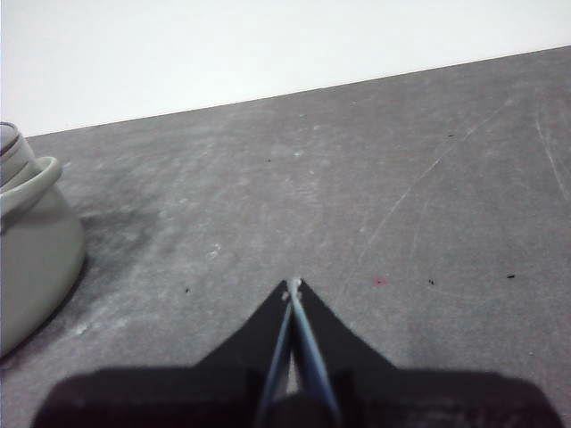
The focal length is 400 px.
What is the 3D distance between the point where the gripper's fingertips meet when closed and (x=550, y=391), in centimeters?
16.8

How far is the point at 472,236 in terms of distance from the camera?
1.054ft

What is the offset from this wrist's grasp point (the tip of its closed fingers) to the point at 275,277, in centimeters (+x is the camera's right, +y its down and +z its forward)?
(-1.4, 2.8, 19.6)

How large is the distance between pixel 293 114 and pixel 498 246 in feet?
1.407

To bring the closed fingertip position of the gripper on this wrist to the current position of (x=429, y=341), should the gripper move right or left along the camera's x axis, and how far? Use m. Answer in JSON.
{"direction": "right", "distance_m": 0.085}

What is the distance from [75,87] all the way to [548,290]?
88.2 centimetres

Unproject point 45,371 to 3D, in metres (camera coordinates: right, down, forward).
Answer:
(-0.180, 0.116, 0.294)

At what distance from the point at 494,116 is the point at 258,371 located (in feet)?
1.693

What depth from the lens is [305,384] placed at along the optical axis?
0.331 ft

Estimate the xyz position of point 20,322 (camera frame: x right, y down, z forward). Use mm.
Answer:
(-201, 81, 298)

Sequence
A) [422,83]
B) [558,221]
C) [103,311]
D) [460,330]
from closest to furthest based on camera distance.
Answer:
[460,330] < [558,221] < [103,311] < [422,83]

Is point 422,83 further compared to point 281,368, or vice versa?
point 422,83

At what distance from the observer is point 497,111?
505mm

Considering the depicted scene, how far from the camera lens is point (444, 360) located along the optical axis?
0.777 ft

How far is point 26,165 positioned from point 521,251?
0.383 meters

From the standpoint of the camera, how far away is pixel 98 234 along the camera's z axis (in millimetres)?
453

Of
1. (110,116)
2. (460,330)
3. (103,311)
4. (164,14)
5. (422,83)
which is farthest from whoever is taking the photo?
(110,116)

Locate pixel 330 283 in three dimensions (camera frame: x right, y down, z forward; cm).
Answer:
(2.9, 5.5, 31.1)

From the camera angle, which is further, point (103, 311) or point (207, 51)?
point (207, 51)

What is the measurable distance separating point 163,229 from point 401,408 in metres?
0.408

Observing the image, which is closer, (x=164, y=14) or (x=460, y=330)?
(x=460, y=330)

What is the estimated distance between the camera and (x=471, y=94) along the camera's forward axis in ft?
1.868

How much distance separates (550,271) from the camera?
10.82 inches

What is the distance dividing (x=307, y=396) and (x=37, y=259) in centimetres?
29.0

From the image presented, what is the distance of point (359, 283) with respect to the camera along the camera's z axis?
0.999 feet

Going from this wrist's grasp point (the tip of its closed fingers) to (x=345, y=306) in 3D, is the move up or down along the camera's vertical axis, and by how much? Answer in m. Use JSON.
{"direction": "down", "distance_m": 0.041}

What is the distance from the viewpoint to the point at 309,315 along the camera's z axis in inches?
4.00
